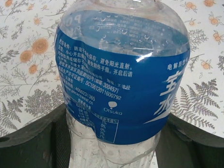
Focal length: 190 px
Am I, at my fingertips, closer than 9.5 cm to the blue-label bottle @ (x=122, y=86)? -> Yep
